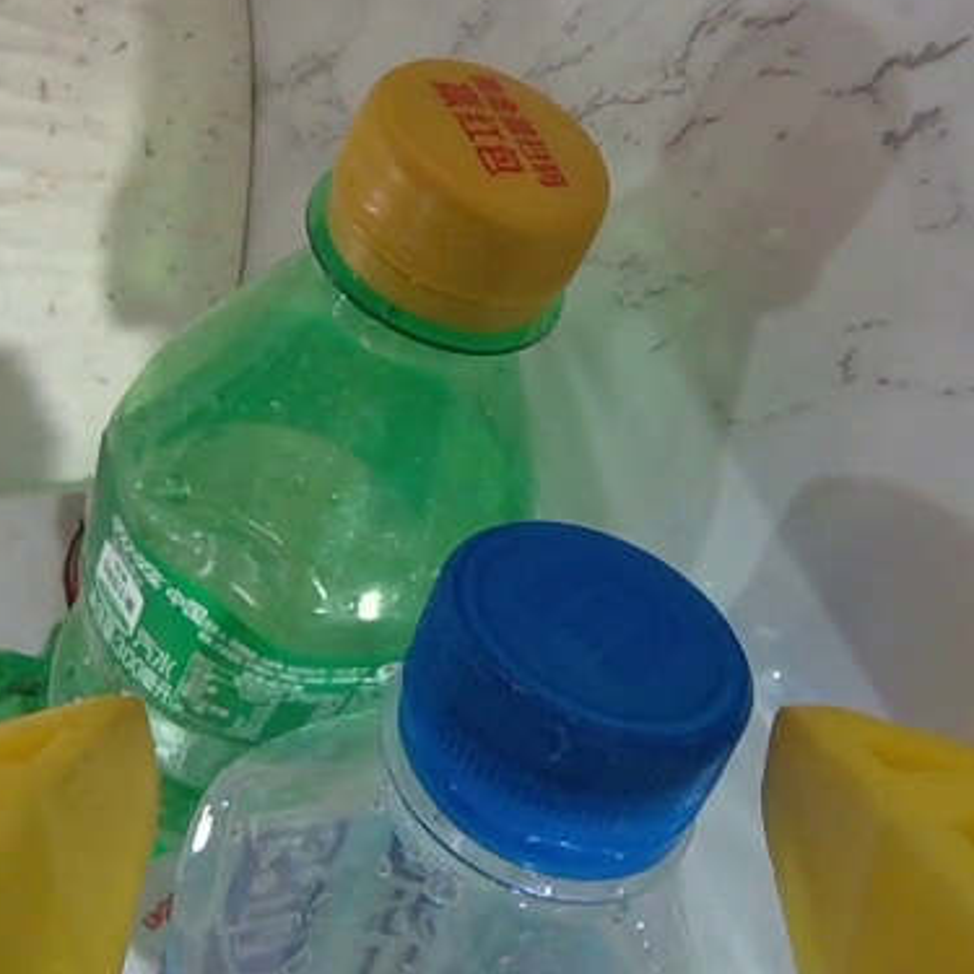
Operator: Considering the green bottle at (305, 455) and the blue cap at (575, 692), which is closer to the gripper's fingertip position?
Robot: The blue cap
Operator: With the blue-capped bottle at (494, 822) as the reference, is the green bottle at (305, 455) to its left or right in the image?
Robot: Left
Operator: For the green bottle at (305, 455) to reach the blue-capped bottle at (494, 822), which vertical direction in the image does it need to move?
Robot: Down
